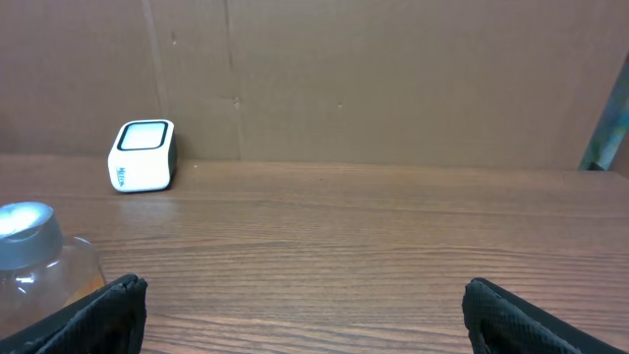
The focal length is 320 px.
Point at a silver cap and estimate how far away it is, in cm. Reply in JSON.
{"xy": [31, 237], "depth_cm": 16.5}
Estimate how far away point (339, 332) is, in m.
0.288
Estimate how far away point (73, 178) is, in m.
0.564
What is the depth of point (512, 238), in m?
0.417
